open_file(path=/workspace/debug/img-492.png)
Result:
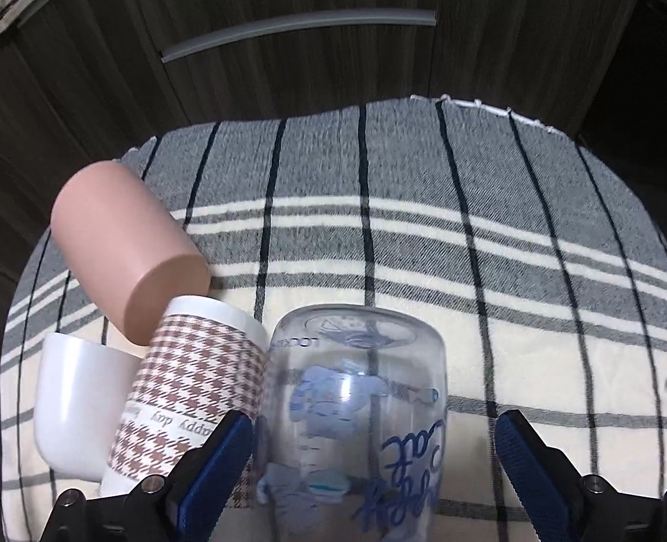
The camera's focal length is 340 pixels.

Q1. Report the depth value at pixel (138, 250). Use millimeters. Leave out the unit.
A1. 139

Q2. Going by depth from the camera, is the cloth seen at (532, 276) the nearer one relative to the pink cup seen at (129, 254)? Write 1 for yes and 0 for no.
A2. 0

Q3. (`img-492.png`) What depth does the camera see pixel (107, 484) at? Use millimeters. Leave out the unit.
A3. 82

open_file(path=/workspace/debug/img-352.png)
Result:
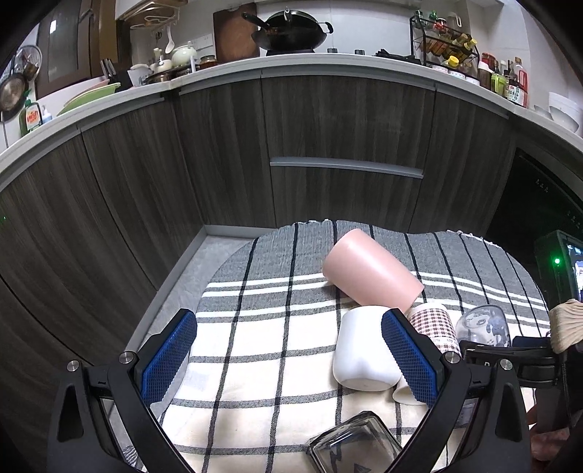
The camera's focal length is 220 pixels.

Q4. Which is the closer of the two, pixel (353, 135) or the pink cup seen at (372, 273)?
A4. pink cup seen at (372, 273)

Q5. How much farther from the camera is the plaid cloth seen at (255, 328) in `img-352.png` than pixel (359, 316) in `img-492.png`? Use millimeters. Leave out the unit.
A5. 142

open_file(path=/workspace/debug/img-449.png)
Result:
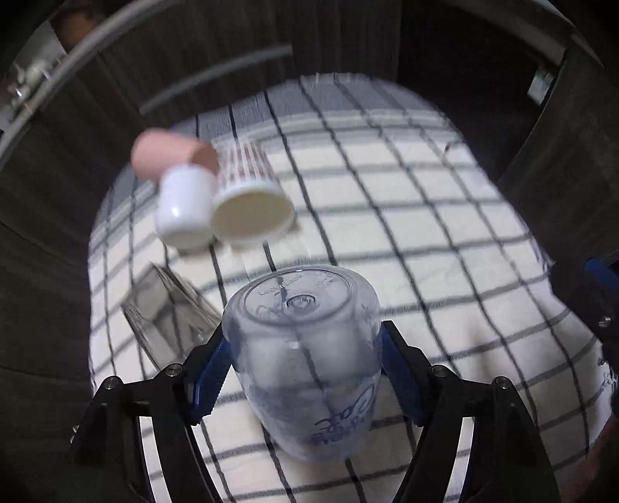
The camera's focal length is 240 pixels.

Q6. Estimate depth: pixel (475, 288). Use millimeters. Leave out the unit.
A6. 181

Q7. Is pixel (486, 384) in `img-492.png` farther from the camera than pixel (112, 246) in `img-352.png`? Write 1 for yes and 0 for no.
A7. 0

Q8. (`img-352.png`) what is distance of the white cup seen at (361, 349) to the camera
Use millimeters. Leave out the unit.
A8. 160

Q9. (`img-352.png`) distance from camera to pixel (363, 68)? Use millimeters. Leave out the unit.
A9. 506

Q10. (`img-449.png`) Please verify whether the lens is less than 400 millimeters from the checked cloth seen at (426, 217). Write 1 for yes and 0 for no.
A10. 1

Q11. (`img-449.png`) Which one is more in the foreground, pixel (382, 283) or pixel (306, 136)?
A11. pixel (382, 283)

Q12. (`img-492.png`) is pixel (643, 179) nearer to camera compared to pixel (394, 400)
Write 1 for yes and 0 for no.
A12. 0

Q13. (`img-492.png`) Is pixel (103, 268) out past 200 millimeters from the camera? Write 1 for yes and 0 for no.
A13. 0

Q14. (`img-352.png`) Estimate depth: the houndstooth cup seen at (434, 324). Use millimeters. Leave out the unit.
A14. 171

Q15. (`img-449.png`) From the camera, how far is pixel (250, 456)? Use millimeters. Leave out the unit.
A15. 153

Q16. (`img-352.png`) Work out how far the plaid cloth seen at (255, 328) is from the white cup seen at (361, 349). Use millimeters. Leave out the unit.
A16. 128

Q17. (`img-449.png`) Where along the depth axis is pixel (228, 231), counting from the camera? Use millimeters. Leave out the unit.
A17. 203

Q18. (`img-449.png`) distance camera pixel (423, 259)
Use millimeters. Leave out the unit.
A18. 200

